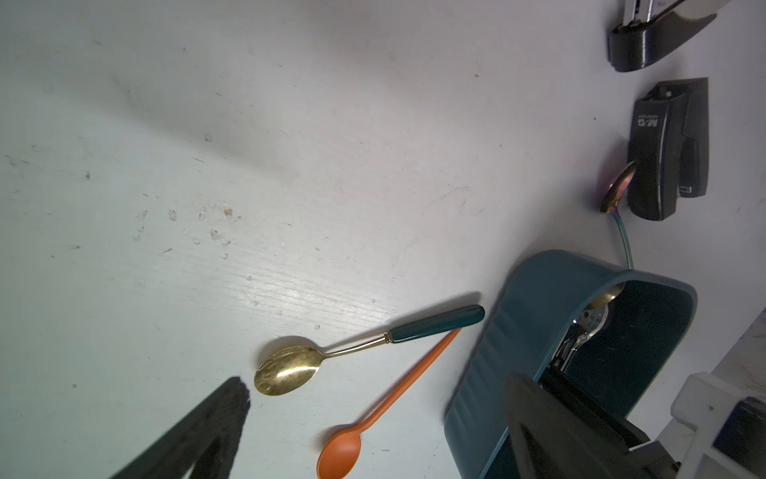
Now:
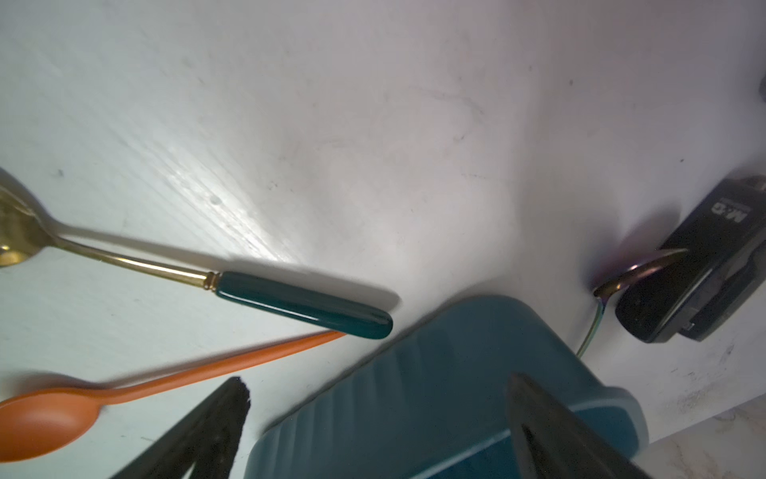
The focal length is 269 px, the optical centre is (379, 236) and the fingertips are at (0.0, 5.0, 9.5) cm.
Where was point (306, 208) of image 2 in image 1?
[411, 279]
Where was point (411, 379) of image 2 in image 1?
[511, 331]
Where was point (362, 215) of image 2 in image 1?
[437, 266]
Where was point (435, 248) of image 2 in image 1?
[482, 255]
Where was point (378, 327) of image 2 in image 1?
[477, 315]
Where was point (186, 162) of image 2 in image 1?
[358, 292]
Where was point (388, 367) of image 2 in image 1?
[495, 333]
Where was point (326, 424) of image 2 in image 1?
[480, 386]
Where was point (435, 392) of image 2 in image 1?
[527, 330]
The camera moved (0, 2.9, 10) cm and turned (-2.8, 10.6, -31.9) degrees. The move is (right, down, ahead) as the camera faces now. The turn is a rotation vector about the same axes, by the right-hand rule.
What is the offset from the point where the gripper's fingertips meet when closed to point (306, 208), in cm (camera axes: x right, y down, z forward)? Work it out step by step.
In image 1: (411, 279)
Lens distortion: small, but non-square pixels can throw off triangulation
Depth by eye ≈ 10.7 cm
Right of the camera = (x − centre x) × depth / focal length = (306 − 379) × 10.7 / 269 = -2.9 cm
Down from the camera = (y − centre y) × depth / focal length = (208 − 236) × 10.7 / 269 = -1.1 cm
From the fingertips = (right, down, depth) − fingertips = (-2.9, -1.1, 10.7) − (0.0, 5.0, 9.5) = (-2.9, -6.1, 1.2) cm
Would closing now pinch that exact spot? no
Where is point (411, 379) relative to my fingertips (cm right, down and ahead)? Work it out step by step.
In image 1: (511, 331)
Lens distortion: small
With the camera's turn undone = (511, 331) rotated by (2.8, -10.6, 31.9) degrees = (394, 351)
Shift in y = 351 − 379 = -28 px
Pixels from centre = 351 − 236 = 115 px
Depth = (focal length × move down − pixels from centre × move ahead) / shift = (269 × 2.9 − 115 × 10) / (-28) = (780.1 − 1150) / (-28) = -369.9 / (-28) = 13.2 cm
Right of the camera ≈ 1.6 cm
Down from the camera ≈ 6.6 cm
From the fingertips = (right, down, depth) − fingertips = (1.6, 6.6, 13.2) − (0.0, 5.0, 9.5) = (1.6, 1.6, 3.7) cm
Would closing now pinch that exact spot? no
